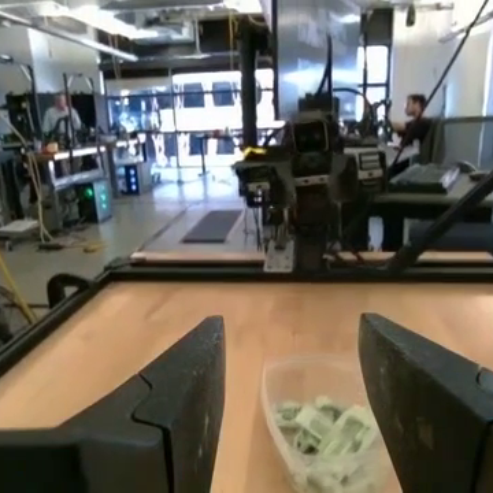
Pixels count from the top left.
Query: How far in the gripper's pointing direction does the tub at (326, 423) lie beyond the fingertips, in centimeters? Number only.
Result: 21.2
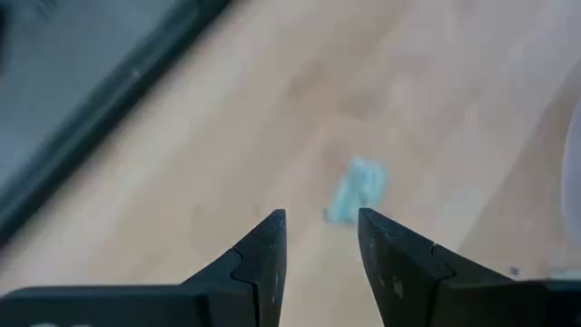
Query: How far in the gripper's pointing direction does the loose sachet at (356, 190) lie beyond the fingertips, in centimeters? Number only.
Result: 11.8
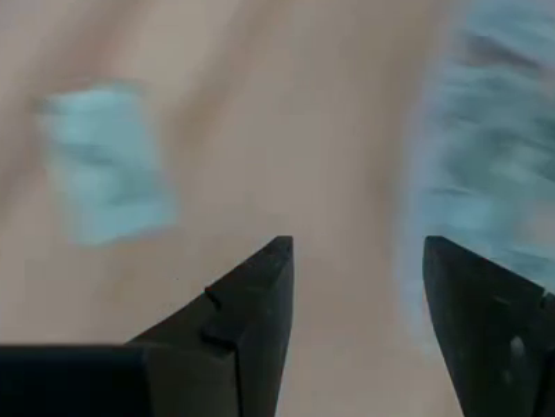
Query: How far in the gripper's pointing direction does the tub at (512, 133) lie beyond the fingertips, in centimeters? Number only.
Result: 11.2
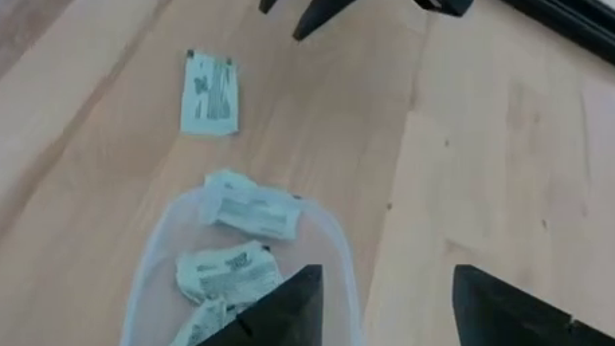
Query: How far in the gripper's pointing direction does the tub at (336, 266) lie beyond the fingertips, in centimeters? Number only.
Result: 13.7
